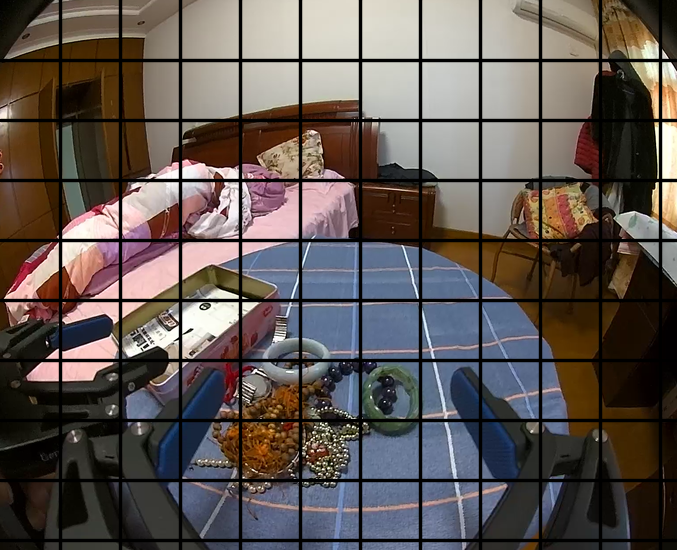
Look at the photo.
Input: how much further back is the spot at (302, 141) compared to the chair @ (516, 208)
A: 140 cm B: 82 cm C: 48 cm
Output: C
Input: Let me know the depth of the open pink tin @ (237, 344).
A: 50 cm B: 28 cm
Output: B
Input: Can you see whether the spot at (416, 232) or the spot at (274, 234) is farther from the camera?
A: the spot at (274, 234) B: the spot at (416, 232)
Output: B
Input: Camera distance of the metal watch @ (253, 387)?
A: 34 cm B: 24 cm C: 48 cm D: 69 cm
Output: B
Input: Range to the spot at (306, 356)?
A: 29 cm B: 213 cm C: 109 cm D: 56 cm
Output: A
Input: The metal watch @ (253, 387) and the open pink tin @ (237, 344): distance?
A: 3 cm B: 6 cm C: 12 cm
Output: B
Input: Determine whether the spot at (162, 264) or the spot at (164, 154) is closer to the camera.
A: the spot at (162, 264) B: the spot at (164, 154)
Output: A
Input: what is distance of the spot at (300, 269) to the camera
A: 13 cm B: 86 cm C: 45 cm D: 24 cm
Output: C
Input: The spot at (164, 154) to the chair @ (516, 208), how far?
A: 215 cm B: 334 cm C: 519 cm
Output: B
